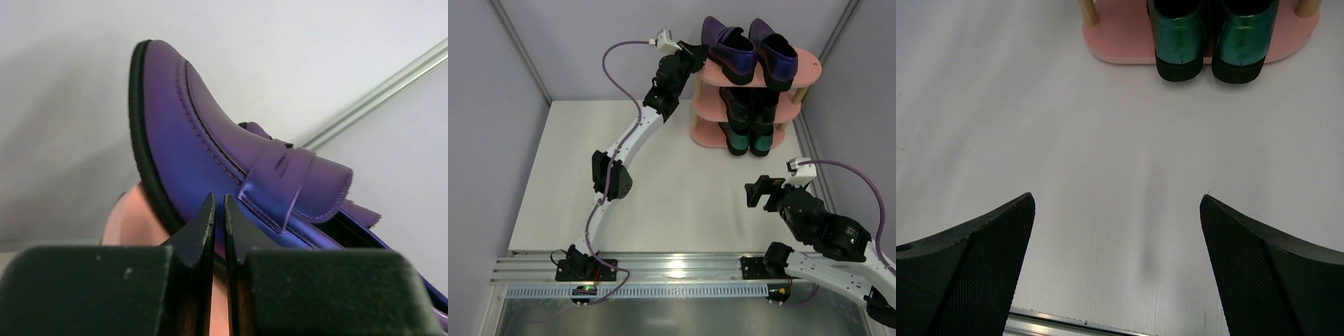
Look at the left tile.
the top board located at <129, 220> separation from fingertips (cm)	4.7
